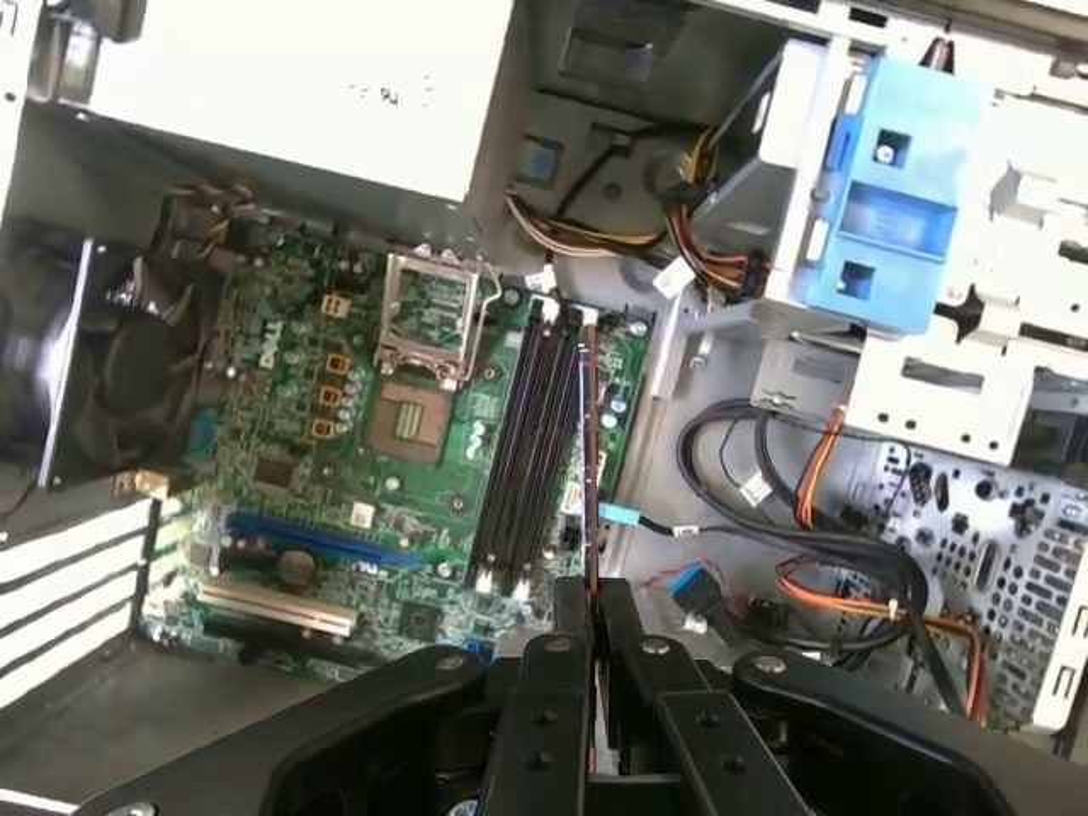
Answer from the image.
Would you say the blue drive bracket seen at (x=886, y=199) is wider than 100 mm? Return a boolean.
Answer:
false
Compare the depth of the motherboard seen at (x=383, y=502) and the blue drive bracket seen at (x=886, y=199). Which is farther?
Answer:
Probably the motherboard.
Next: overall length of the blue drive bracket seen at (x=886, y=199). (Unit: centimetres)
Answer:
8.2 cm or so.
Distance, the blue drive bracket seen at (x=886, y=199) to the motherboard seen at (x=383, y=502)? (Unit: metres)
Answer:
I get 0.285 m.
